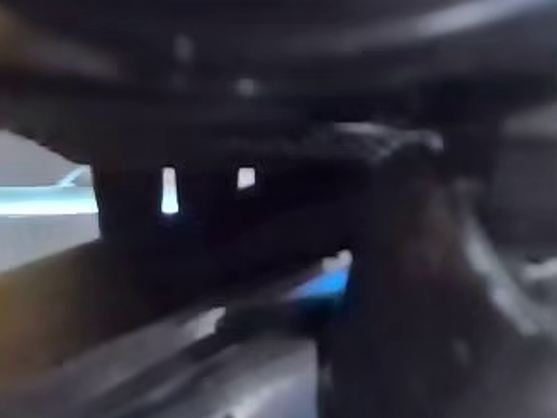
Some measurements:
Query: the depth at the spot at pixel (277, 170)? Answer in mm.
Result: 76
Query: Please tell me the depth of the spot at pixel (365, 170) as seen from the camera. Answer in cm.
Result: 7.0
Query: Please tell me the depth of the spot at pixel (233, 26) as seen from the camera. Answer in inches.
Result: 1.9
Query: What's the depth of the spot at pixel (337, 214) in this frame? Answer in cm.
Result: 7.7
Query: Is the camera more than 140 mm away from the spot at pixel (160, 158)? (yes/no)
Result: no
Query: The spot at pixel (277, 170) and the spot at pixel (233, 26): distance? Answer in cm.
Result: 3.0
